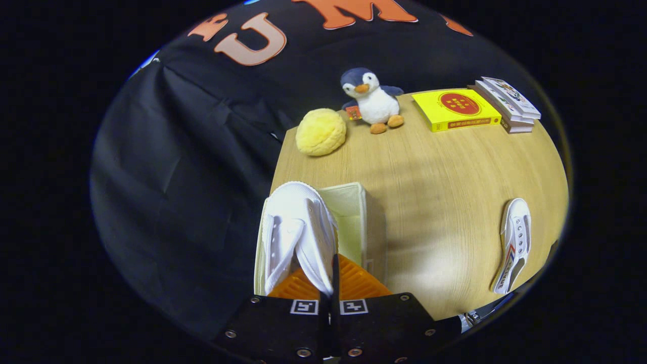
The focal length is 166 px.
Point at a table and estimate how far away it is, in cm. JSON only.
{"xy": [445, 172], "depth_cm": 31.9}
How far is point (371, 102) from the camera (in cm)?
38.8
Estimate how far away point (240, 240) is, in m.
0.80
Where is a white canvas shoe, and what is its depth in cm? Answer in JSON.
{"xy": [295, 230], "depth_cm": 12.2}
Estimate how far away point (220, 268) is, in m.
0.63
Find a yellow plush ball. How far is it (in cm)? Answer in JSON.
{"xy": [321, 132], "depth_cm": 43.3}
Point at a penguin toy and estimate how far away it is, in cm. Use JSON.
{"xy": [373, 100], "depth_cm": 38.1}
